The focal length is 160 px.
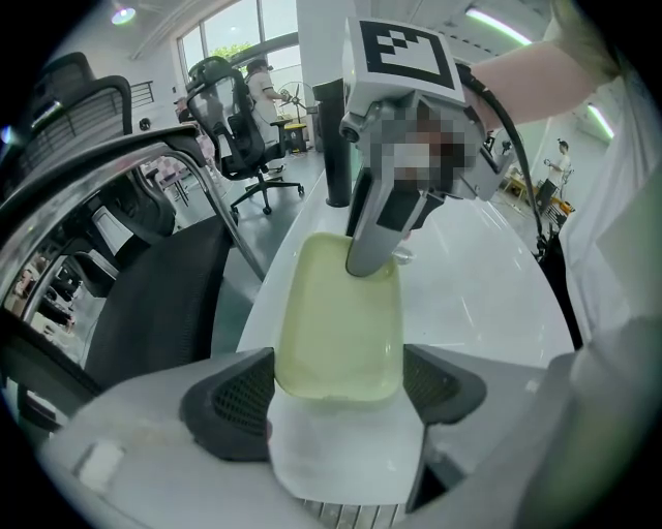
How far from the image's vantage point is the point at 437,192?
0.416 ft

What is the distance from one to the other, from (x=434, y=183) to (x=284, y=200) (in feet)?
4.582

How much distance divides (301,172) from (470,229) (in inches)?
78.49

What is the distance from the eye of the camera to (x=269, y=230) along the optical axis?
1.026 m

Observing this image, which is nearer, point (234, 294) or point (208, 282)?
point (208, 282)

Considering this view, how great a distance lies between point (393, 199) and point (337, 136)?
15.0 centimetres

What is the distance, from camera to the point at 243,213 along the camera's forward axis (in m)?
1.196

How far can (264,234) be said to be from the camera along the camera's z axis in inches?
39.75

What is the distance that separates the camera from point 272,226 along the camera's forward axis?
1048 mm

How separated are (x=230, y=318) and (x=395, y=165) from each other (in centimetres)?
78.9

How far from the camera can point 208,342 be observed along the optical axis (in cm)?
16.7

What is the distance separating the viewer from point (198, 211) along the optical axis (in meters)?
1.397

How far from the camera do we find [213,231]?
0.280 meters

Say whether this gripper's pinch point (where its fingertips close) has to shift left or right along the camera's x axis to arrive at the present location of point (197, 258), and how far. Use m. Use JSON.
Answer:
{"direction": "left", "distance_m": 0.265}

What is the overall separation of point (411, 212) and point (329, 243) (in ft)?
0.211

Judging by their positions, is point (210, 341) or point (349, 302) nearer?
point (349, 302)

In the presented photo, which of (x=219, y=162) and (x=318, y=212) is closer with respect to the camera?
(x=318, y=212)

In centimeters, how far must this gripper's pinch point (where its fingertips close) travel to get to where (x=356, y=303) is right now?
3.0

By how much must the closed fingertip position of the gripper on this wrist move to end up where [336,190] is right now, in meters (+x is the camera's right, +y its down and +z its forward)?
(-0.008, -0.175, 0.113)

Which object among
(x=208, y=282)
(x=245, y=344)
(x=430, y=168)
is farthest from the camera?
(x=208, y=282)

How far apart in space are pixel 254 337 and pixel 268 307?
28mm

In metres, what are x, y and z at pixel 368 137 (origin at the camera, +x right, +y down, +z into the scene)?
(0.024, -0.097, 0.093)

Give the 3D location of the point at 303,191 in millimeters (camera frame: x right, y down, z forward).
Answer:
(-302, -718, 1327)

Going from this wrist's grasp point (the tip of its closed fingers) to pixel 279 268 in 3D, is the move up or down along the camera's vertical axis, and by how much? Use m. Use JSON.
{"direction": "up", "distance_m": 0.055}

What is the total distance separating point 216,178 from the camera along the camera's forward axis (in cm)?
182.1

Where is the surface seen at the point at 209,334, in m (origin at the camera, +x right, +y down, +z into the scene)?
(-0.178, 0.091, 0.174)

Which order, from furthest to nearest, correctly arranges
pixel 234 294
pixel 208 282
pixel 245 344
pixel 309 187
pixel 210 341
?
pixel 309 187, pixel 234 294, pixel 208 282, pixel 210 341, pixel 245 344
